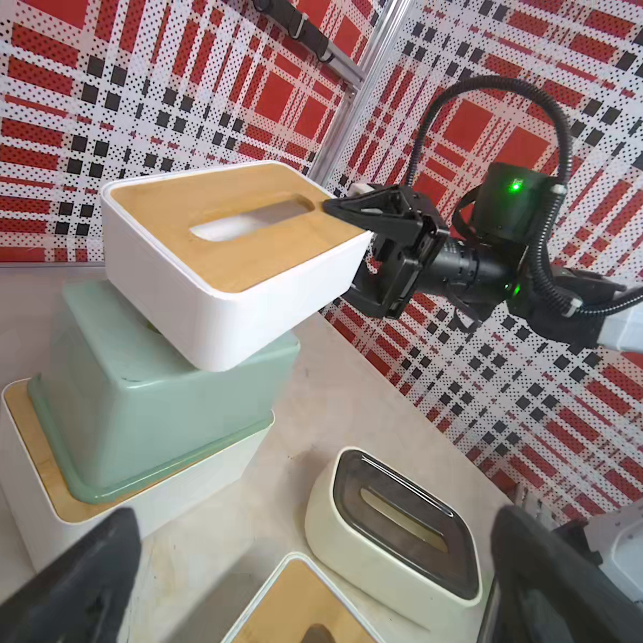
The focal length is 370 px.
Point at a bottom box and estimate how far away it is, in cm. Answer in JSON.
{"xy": [54, 519], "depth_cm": 23.9}
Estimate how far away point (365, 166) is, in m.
0.84
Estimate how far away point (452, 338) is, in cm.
77.3
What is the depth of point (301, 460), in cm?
50.2
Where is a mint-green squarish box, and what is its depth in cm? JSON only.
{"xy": [134, 413], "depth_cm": 22.9}
